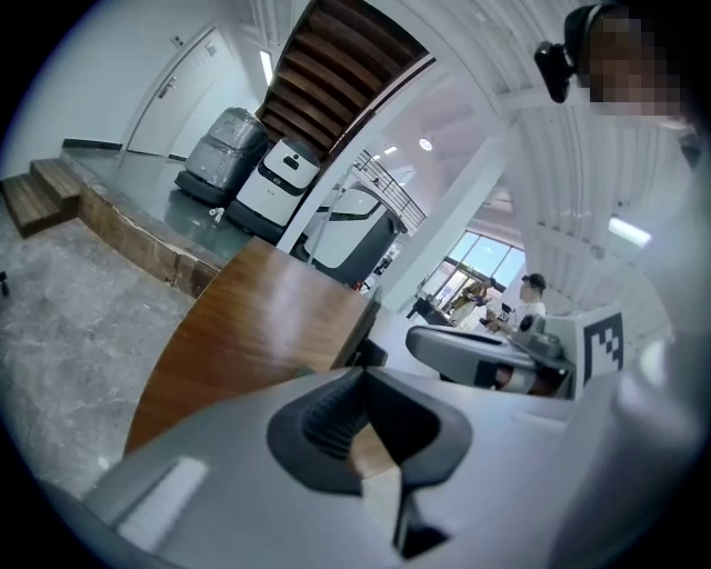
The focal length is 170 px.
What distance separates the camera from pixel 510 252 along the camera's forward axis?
456.9cm

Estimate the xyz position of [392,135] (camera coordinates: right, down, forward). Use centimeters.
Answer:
(100.4, -430.1, 379.5)

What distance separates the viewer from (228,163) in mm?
1155

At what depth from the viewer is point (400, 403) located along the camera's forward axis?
2.78 inches

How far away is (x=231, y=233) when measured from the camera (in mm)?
1237

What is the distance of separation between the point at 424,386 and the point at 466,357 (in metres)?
0.06

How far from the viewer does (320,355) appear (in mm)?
259

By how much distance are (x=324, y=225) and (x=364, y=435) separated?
1.13m

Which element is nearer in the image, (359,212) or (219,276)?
(219,276)

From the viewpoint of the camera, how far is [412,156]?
4.21 metres

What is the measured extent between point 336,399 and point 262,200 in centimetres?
177.2

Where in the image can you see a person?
[532,298]

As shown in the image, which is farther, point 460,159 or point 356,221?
point 460,159

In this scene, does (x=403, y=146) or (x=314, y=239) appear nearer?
(x=314, y=239)

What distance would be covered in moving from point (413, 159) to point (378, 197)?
4545 mm

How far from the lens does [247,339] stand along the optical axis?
0.19 meters

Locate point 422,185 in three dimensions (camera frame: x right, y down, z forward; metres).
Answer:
(2.113, -3.257, 4.773)

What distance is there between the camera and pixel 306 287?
16.70 inches
